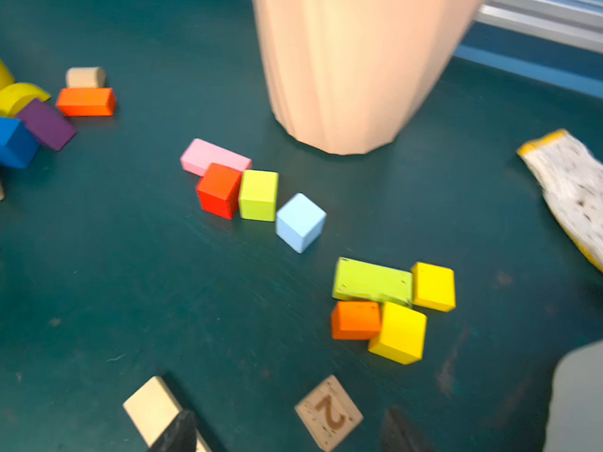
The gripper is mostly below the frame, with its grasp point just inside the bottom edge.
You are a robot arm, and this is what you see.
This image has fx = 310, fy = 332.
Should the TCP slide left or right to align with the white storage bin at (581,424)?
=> right
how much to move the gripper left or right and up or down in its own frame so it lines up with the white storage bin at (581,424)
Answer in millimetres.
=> 181 to the right and 81 down
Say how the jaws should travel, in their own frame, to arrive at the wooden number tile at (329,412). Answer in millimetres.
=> 28 to the right, 81 down and 70 forward
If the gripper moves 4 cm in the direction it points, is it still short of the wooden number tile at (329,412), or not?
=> Yes
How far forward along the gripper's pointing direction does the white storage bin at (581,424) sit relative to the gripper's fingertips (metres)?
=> 0.062
